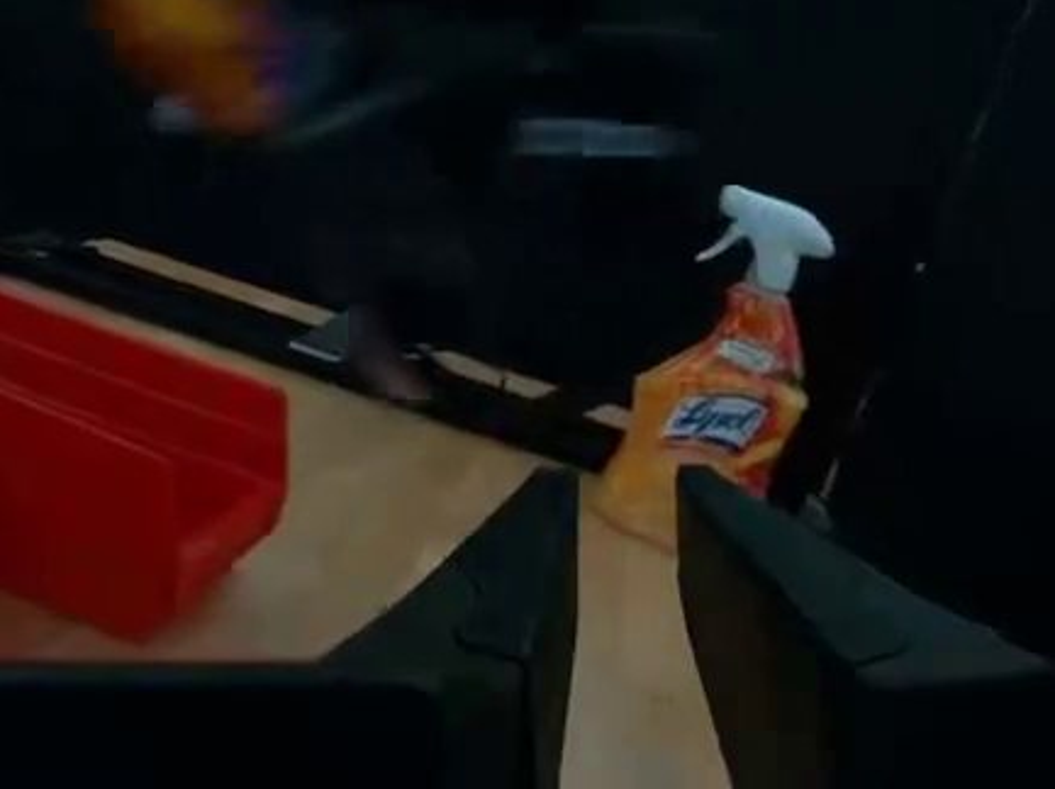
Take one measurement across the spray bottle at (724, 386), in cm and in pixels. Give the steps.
True size ~ 26.8 cm
Edge pixels: (654, 542), (803, 211)
Apparent size = sqrt((803 - 654)**2 + (542 - 211)**2) = 363 px
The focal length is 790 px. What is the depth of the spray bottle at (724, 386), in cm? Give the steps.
Depth = focal length * true size / apparent size = 790 * 26.8 / 363 = 58.3 cm
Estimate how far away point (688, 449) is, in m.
0.585
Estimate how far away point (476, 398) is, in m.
0.739
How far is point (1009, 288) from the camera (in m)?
1.231
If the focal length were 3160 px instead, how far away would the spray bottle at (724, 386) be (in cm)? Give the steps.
Depth = focal length * true size / apparent size = 3160 * 26.8 / 363 = 233.3 cm
